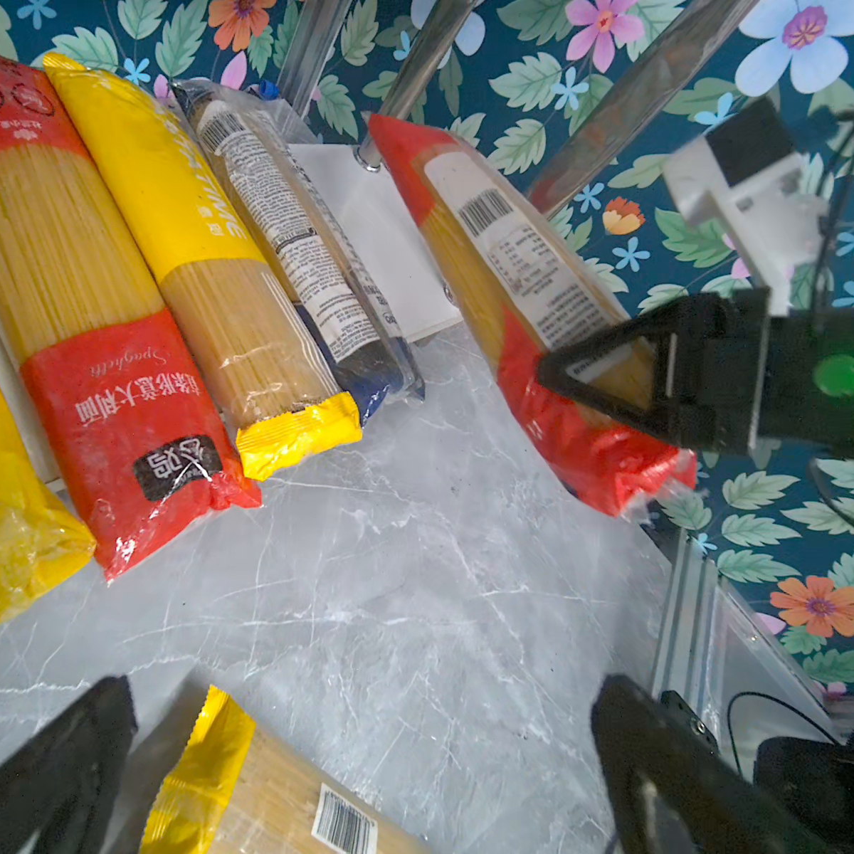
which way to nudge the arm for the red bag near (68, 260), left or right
left

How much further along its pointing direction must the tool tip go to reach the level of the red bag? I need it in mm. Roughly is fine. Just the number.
184

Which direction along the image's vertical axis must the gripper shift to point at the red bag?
up

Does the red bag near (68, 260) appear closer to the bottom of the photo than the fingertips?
no

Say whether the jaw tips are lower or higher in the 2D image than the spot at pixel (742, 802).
higher

